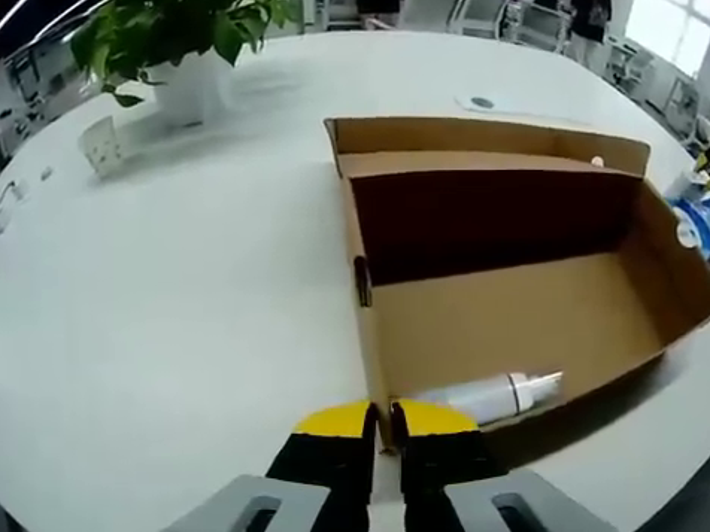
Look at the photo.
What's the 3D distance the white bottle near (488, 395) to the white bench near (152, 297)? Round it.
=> approx. 28 centimetres
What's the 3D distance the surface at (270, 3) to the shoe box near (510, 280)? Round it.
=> approx. 51 centimetres
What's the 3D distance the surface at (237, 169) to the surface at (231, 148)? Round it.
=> approx. 6 centimetres
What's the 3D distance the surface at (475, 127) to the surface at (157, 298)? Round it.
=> approx. 38 centimetres
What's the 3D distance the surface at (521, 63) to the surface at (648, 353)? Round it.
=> approx. 81 centimetres
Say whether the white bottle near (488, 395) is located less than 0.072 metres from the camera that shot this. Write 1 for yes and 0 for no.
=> 0
